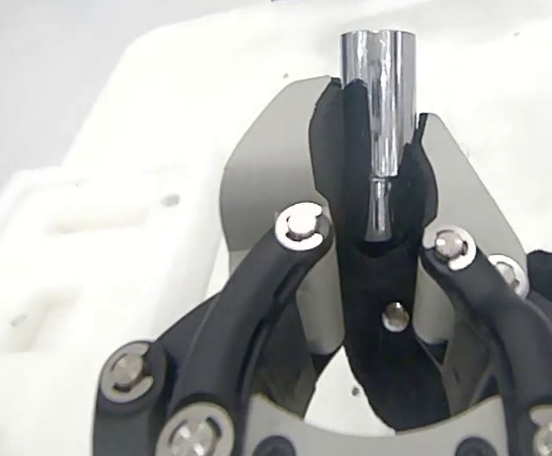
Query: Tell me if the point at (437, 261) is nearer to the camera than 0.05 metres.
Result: No.
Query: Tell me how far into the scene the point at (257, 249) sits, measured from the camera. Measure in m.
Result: Roughly 0.088 metres.
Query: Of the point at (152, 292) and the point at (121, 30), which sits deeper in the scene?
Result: The point at (121, 30).
